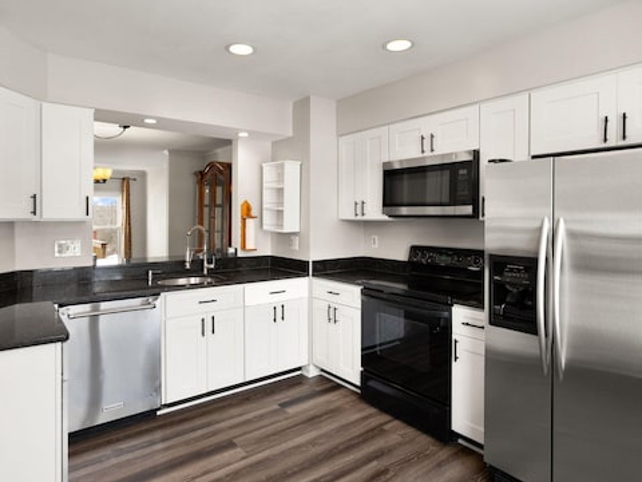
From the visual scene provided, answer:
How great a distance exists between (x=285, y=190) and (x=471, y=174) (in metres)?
1.62

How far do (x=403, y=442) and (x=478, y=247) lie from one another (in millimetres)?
1422

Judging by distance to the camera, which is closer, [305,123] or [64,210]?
[64,210]

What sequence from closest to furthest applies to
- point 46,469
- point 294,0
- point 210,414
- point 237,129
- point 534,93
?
point 46,469, point 294,0, point 534,93, point 210,414, point 237,129

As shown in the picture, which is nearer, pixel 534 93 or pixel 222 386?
pixel 534 93

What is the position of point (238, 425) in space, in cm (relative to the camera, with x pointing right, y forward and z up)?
(-55, 285, -122)

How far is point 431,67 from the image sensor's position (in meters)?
2.99

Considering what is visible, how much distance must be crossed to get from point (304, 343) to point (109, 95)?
97.3 inches

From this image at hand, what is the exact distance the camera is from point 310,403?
3.18 meters

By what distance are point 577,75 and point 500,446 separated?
199cm

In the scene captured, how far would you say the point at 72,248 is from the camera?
9.70 feet

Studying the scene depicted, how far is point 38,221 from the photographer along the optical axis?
2721mm

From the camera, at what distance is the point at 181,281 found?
3.52m

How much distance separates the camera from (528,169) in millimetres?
2033

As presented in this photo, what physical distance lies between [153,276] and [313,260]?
4.43ft

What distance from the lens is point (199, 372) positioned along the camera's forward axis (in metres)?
3.09

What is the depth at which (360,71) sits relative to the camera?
308 centimetres

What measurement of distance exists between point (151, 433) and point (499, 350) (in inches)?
85.4

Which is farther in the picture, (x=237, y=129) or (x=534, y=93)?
(x=237, y=129)

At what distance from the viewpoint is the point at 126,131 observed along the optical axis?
16.2ft

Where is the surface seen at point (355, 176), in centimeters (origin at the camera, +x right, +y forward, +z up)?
(30, 369, 57)

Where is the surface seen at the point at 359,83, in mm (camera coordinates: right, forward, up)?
(305, 3349, 1267)

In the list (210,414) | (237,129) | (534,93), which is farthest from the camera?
(237,129)
